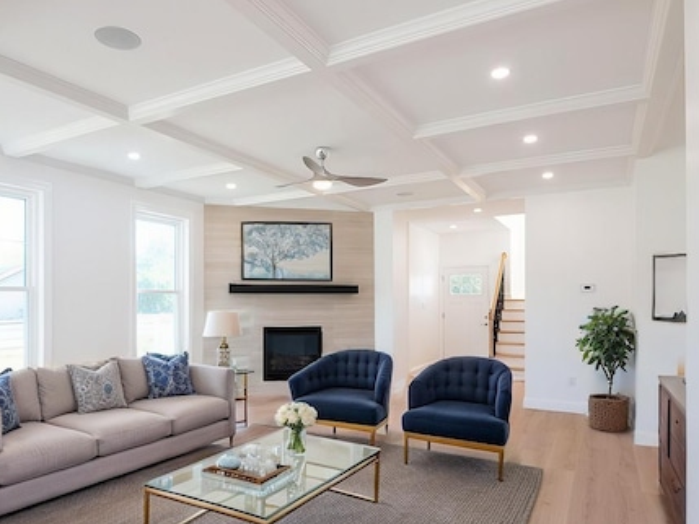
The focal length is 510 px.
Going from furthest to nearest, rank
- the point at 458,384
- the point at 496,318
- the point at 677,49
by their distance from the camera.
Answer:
1. the point at 496,318
2. the point at 458,384
3. the point at 677,49

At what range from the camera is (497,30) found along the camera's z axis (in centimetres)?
278

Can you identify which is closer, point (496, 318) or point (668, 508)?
point (668, 508)

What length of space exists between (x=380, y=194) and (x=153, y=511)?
453 centimetres

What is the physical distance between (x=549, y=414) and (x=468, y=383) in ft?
7.14

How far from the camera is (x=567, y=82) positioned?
11.4 ft

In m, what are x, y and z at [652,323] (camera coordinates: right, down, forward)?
(2.78, 0.58, 4.99)

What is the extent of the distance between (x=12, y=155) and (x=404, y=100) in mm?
3446

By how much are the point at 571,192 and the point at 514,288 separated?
519cm

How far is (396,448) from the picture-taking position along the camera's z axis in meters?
4.65

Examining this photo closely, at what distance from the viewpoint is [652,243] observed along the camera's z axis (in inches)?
200

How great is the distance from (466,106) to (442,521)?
2798mm

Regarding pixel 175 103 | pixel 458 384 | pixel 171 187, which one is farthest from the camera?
pixel 171 187

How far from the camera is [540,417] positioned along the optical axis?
6021mm

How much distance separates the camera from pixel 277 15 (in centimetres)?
249

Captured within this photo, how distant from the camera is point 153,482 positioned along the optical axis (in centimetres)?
271

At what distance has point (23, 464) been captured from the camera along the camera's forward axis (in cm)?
296

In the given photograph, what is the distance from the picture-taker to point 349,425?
4.57 metres

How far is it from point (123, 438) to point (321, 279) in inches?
160

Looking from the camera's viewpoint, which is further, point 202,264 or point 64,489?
point 202,264

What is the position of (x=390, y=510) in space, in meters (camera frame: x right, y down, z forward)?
(0.26, 1.61, 3.26)

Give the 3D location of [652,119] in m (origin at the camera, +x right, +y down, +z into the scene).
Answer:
(2.18, -1.02, 4.01)

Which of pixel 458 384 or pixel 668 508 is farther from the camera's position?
pixel 458 384
